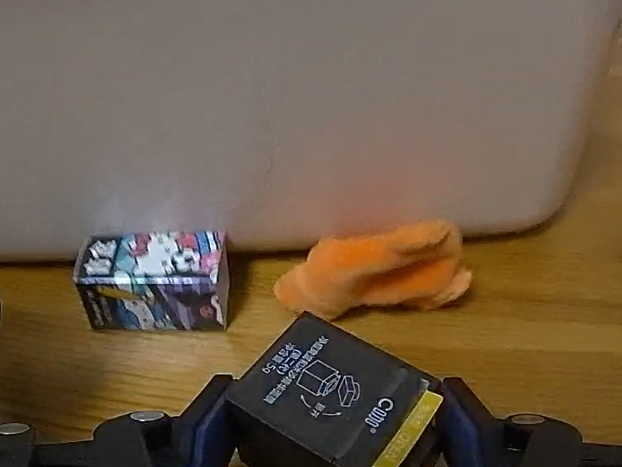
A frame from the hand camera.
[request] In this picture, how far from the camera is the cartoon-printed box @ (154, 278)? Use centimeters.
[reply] 19.4 centimeters
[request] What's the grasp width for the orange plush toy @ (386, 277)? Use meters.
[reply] 0.026 meters
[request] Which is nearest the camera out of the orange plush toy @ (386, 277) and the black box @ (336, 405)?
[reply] the black box
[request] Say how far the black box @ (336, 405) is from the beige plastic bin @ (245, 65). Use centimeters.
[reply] 9.9 centimeters
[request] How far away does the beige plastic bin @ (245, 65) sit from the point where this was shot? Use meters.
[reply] 0.168 meters
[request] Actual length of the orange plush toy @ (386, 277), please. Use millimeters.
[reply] 67 millimeters
